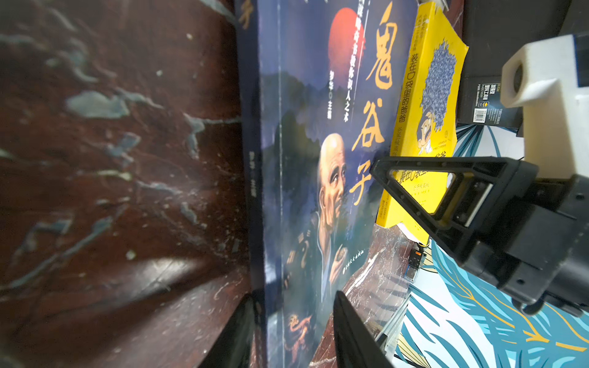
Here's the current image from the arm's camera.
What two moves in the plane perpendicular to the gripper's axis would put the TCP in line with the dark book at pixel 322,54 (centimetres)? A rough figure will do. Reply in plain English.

1 centimeter right and 9 centimeters up to line up with the dark book at pixel 322,54.

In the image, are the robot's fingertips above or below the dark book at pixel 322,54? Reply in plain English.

The robot's fingertips appear below the dark book at pixel 322,54 in the image.

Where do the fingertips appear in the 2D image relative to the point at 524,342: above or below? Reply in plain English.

In the 2D image, the fingertips are above the point at 524,342.

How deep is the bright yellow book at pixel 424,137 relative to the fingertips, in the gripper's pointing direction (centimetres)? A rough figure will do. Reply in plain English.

Close to 19 centimeters.

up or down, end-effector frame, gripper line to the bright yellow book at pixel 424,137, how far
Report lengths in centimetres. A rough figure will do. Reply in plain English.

Nudge it 2 centimeters up.

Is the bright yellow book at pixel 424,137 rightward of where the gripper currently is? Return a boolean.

True

